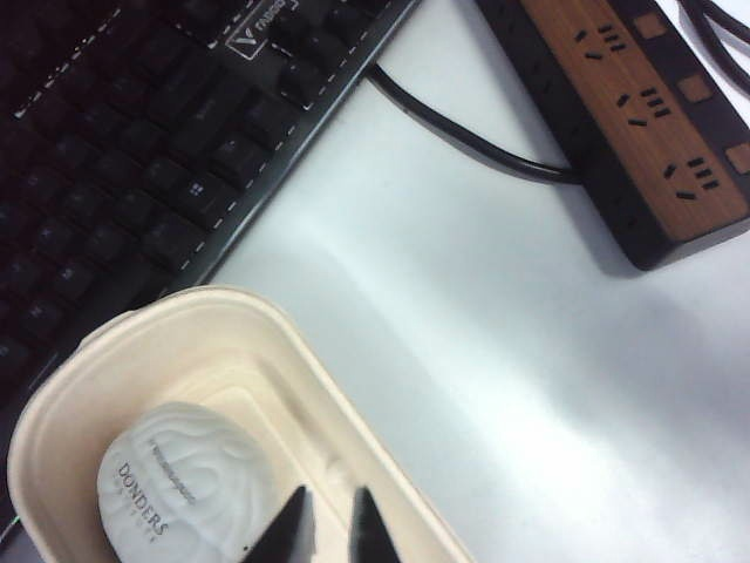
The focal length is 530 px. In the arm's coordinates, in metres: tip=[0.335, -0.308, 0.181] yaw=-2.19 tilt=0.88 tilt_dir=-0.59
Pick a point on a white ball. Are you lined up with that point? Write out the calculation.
White ball: pixel (185, 487)
Spot straight below the gripper: (374, 493)
Gap right in the image ~ -0.062 m
Gap up in the image ~ 0.001 m
Image right, in the arm's axes = (cos(yaw), sin(yaw)) = (cos(-2.19), sin(-2.19)) = (-0.580, -0.814)
Image up, in the arm's axes = (-sin(yaw), cos(yaw)) = (0.814, -0.580)
Move = gap right * image right + gap up * image up = -0.062 * (-0.580, -0.814) + 0.001 * (0.814, -0.580) = (0.037, 0.050) m
Goal = tip + move = (0.335, -0.308) + (0.037, 0.050) = (0.372, -0.258) m
Distance to move = sqrt(0.037**2 + 0.050**2) = 0.062 m
Lined up (within 0.02 m)? 0.062 >= 0.02, so no
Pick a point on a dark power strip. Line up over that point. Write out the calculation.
Dark power strip: pixel (658, 143)
Spot straight below the gripper: (374, 493)
Gap right in the image ~ 0.131 m
Gap up in the image ~ 0.154 m
Image right, in the arm's axes = (cos(yaw), sin(yaw)) = (cos(-2.19), sin(-2.19)) = (-0.580, -0.814)
Image up, in the arm's axes = (-sin(yaw), cos(yaw)) = (0.814, -0.580)
Move = gap right * image right + gap up * image up = 0.131 * (-0.580, -0.814) + 0.154 * (0.814, -0.580) = (0.049, -0.196) m
Goal = tip + move = (0.335, -0.308) + (0.049, -0.196) = (0.384, -0.504) m
Distance to move = sqrt(0.049**2 + (-0.196)**2) = 0.202 m
Lined up before the move (within 0.02 m)? 0.202 >= 0.02, so no
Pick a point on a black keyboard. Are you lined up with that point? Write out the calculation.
Black keyboard: pixel (155, 122)
Spot straight below the gripper: (374, 493)
Gap right in the image ~ -0.100 m
Gap up in the image ~ 0.154 m
Image right, in the arm's axes = (cos(yaw), sin(yaw)) = (cos(-2.19), sin(-2.19)) = (-0.580, -0.814)
Image up, in the arm's axes = (-sin(yaw), cos(yaw)) = (0.814, -0.580)
Move = gap right * image right + gap up * image up = -0.100 * (-0.580, -0.814) + 0.154 * (0.814, -0.580) = (0.183, -0.008) m
Goal = tip + move = (0.335, -0.308) + (0.183, -0.008) = (0.518, -0.316) m
Distance to move = sqrt(0.183**2 + (-0.008)**2) = 0.183 m
Lined up (within 0.02 m)? 0.183 >= 0.02, so no
